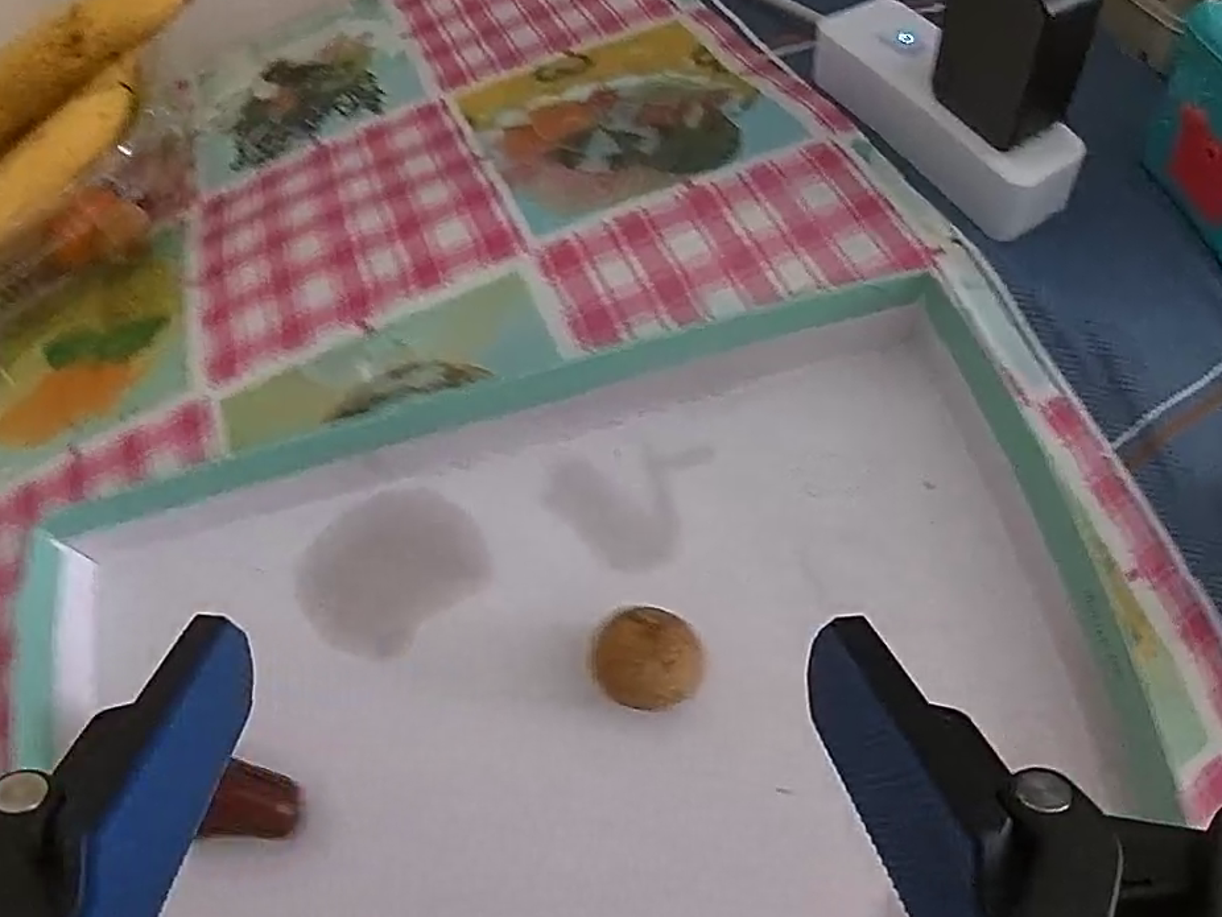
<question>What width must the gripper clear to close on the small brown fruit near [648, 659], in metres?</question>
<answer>0.028</answer>
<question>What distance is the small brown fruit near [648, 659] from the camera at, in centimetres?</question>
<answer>17.8</answer>
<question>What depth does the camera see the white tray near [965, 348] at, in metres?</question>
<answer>0.202</answer>
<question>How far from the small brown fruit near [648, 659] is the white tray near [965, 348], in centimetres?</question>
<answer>12.2</answer>
